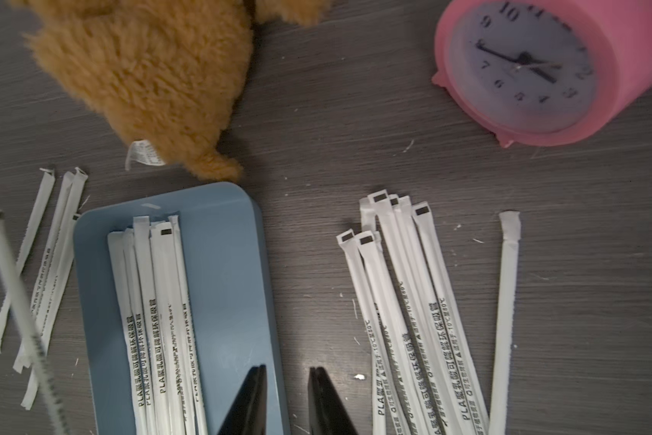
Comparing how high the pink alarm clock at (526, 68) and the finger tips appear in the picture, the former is higher.
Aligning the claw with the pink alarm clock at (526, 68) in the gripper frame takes 14 cm to the right and 10 cm up.
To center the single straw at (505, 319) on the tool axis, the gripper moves 16 cm to the right and 5 cm down.
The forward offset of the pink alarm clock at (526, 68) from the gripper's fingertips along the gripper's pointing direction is 12 cm.
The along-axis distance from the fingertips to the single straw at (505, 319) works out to 8 cm.
